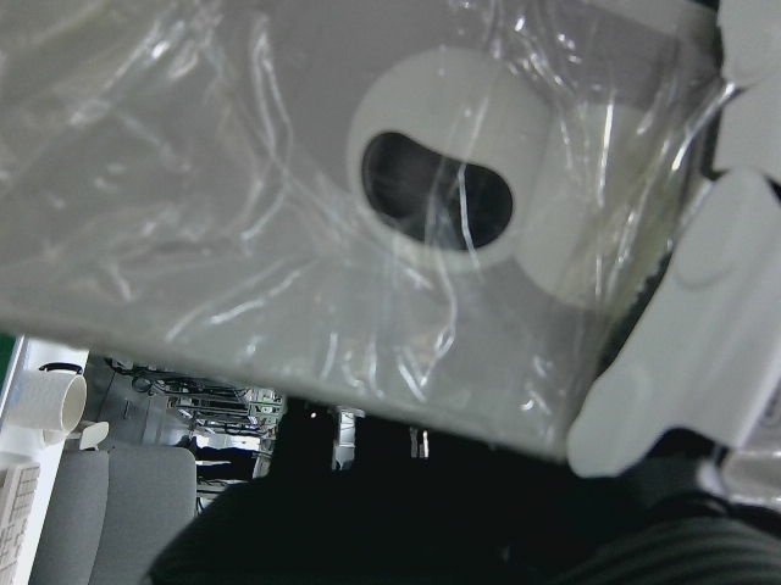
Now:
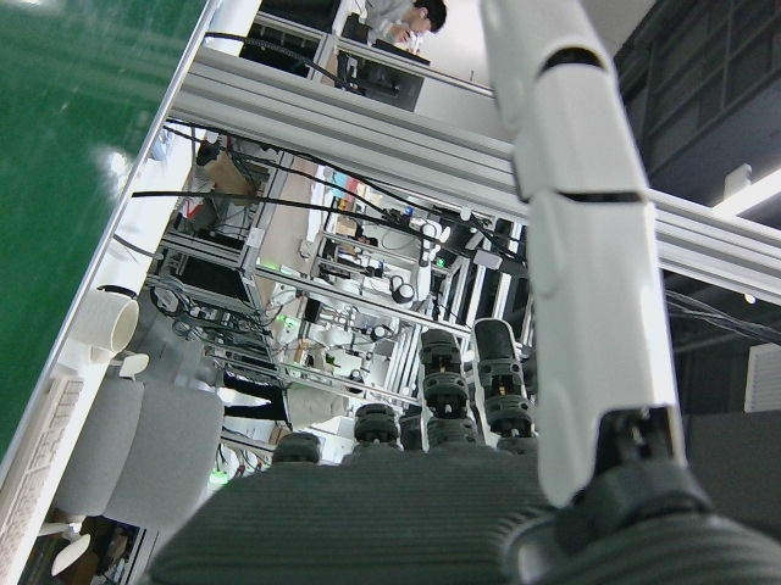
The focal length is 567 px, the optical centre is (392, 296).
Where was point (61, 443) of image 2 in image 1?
[25, 534]
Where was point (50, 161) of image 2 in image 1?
out of view
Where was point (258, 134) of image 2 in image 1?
hidden
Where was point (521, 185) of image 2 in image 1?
moved
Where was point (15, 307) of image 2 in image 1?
out of view
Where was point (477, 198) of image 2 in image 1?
hidden
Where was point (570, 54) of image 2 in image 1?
moved
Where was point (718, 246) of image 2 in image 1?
hidden
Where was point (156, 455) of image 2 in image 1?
[133, 522]
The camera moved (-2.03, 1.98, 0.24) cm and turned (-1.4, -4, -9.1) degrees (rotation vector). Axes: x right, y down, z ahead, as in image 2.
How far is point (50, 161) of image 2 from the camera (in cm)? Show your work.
Same point in image 1: out of view, so can't triangulate
Depth by eye: about 22.6 cm
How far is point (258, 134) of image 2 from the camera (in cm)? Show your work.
Same point in image 1: hidden, so can't triangulate
Depth by eye: about 49.3 cm
